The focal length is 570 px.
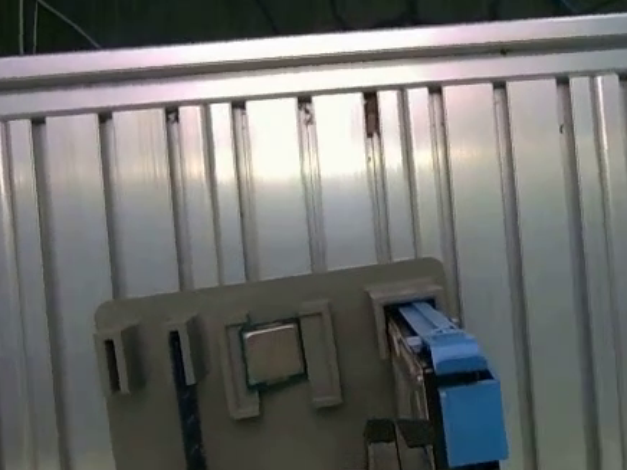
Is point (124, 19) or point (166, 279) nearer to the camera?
point (166, 279)

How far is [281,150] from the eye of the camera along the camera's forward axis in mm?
349

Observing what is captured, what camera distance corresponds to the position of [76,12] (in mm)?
1197

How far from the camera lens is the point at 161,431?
13.51 inches

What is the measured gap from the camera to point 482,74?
0.343 metres

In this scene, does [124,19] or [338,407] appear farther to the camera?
[124,19]

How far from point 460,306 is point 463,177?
79 millimetres

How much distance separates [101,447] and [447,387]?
25.1 cm

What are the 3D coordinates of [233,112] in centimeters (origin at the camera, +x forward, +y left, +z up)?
(35.6, 4.9, 7.5)

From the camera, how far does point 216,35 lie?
1183mm

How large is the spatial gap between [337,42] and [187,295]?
0.578ft

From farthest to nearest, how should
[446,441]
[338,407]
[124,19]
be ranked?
[124,19], [338,407], [446,441]

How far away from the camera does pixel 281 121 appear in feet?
1.143

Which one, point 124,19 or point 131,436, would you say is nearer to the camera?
point 131,436

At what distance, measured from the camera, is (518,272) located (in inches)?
13.61

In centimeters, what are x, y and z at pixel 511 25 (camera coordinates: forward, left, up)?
(34.1, -12.2, 13.0)

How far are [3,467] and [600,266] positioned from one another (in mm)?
384

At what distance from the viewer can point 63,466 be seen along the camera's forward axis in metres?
0.356

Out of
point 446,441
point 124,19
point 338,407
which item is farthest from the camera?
point 124,19

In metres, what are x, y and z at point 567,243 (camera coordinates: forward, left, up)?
(0.342, -0.157, -0.005)

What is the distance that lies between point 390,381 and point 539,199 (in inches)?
5.68

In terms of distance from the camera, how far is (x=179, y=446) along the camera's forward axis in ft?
1.124

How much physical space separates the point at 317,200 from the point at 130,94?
0.129 m
